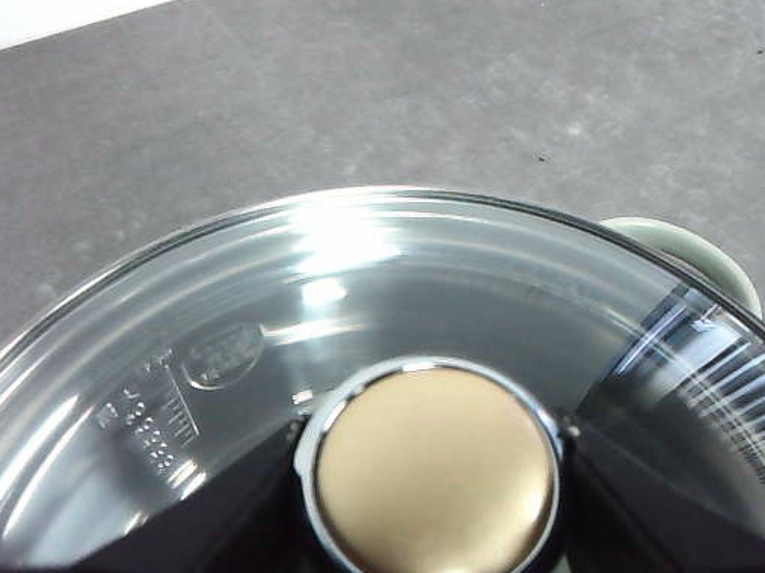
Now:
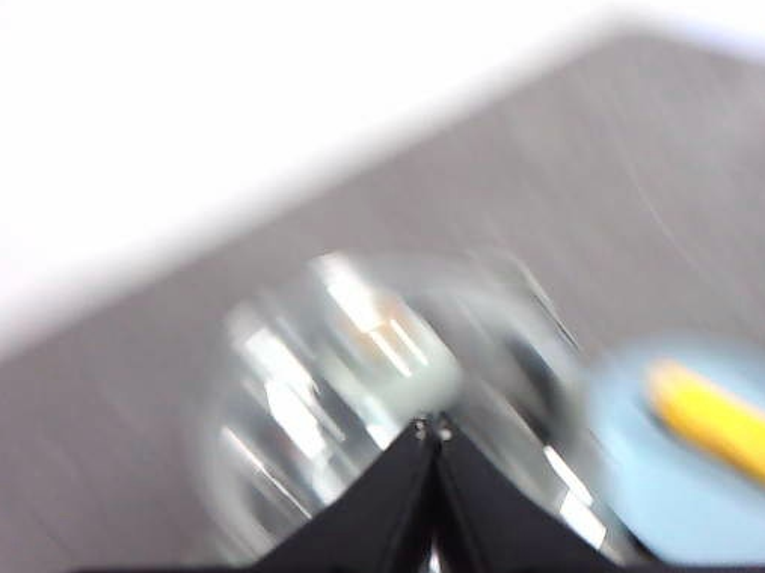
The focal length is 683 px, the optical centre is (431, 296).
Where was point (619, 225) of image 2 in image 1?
out of view
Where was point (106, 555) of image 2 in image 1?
out of view
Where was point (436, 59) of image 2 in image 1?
out of view
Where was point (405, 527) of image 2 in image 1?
on the gripper
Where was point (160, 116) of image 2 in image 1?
out of view
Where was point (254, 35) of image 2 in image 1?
out of view
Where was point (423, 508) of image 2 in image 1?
on the gripper
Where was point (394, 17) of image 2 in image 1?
out of view
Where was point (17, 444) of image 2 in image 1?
out of view
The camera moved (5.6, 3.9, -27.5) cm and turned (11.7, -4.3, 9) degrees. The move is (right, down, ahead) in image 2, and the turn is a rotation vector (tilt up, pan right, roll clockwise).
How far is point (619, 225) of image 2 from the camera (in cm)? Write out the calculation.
Match in image 1: out of view, so can't triangulate
Depth by eye: about 72.7 cm
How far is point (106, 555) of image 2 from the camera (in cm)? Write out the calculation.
Match in image 1: out of view, so can't triangulate
Depth by eye: about 51.0 cm
